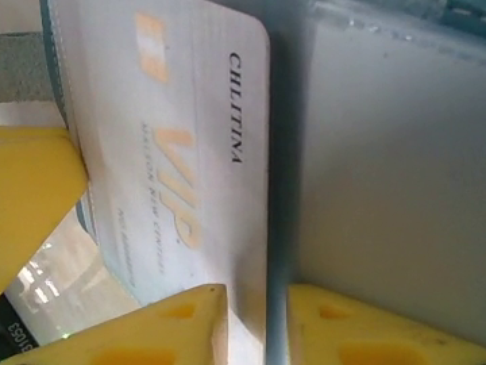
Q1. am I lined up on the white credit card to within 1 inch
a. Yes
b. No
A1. b.

